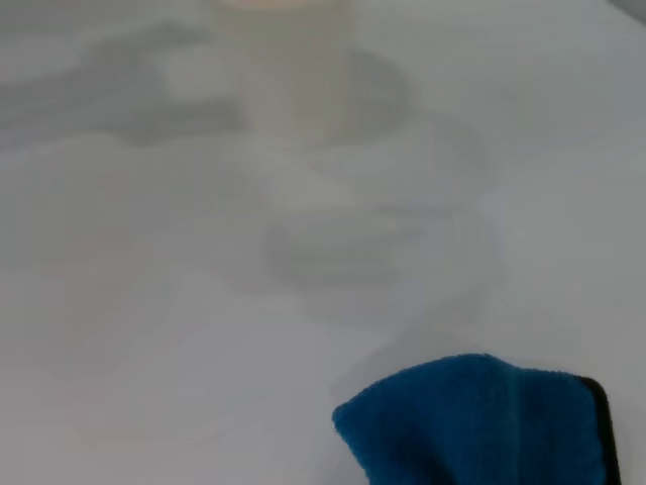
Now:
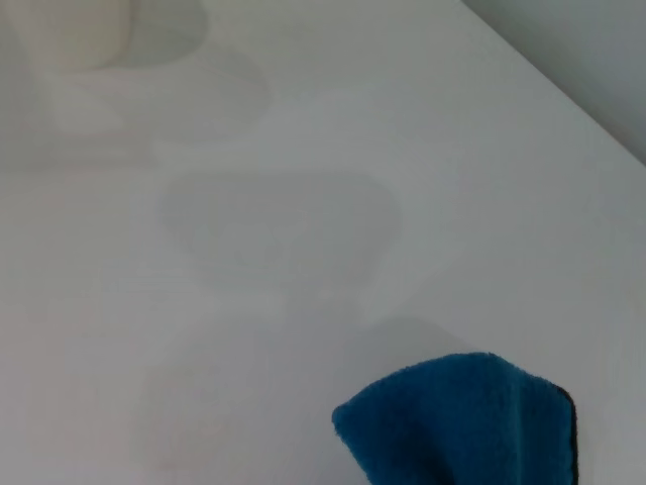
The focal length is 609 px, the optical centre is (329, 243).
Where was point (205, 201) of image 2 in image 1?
[455, 288]
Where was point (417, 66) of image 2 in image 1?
out of view
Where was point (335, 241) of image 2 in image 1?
[605, 334]
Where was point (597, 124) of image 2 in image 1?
out of view
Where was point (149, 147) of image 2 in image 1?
[392, 231]
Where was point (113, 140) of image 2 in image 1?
[357, 226]
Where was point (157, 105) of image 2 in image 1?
[394, 188]
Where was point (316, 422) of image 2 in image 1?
out of view
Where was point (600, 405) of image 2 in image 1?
out of view
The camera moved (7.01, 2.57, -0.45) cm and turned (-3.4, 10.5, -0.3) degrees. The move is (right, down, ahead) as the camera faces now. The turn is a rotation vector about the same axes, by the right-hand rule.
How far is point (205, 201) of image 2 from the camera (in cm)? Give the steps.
Match in image 1: (455, 288)
Lens distortion: small
Without the rotation = (455, 288) rotated by (3.4, -10.5, 0.3) degrees = (341, 251)
Parallax in x = 341 − 205 = 136 px
Pixels from centre = 341 − 329 = 12 px
Depth = (focal length × move right − pixels from centre × move ahead) ÷ parallax = (609 × 7.01 − 12 × (-0.45)) ÷ 136 = (4269.09 − (-5.4)) ÷ 136 = 4274.49 ÷ 136 = 31.4 cm
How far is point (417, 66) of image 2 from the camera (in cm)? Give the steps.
Match in image 1: out of view, so can't triangulate
Estimated depth ≈ 38.7 cm
